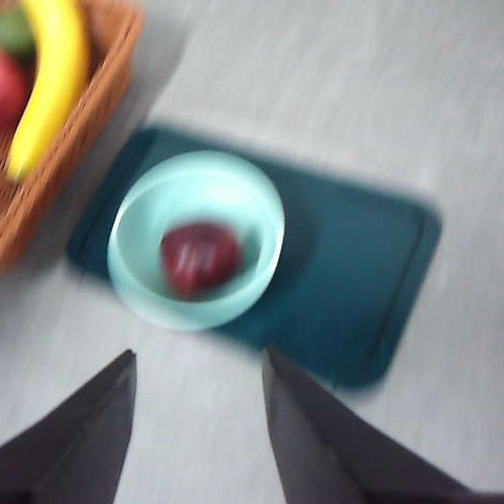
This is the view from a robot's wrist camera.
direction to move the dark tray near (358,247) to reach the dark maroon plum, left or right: left
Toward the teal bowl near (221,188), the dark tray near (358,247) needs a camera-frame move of 0.10 meters left, 0.04 meters up and 0.01 meters forward.
